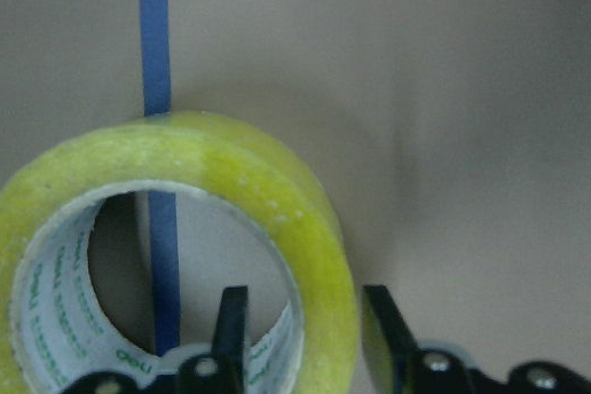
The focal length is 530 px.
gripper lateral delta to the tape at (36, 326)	79 mm left
